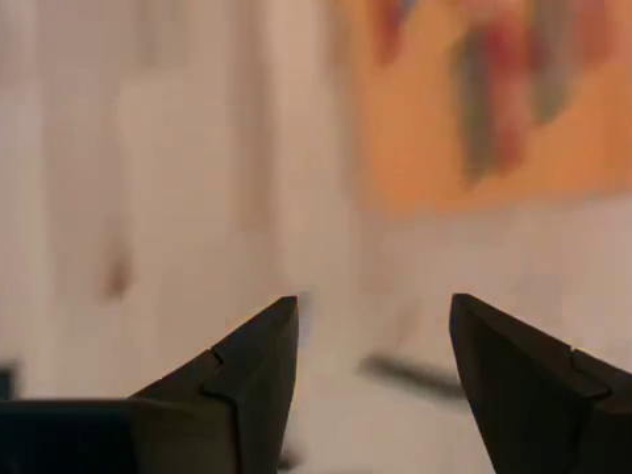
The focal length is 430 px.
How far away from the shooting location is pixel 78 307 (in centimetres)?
26.5

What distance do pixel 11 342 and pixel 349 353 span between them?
0.21m

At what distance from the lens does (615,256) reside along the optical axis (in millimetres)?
253

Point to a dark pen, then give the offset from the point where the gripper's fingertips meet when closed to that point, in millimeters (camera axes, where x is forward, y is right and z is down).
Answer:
(416,377), offset (147, 46, 66)

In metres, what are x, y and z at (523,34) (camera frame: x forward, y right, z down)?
(0.258, 0.129, -0.125)

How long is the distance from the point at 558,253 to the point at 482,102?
0.10 m

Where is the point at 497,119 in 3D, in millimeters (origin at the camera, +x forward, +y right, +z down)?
(258, 111, -72)

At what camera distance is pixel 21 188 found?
0.27 metres

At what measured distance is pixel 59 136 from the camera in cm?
26.8

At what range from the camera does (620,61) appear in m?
0.26

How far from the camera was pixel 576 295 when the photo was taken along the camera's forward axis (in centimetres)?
25.3

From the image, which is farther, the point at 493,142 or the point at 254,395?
the point at 493,142

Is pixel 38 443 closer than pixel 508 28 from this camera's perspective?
Yes

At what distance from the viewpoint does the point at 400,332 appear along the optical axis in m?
0.26

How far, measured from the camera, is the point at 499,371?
0.259ft

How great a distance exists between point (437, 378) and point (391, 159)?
136 mm

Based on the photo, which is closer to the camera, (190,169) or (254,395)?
(254,395)

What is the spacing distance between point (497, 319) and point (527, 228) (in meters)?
0.19
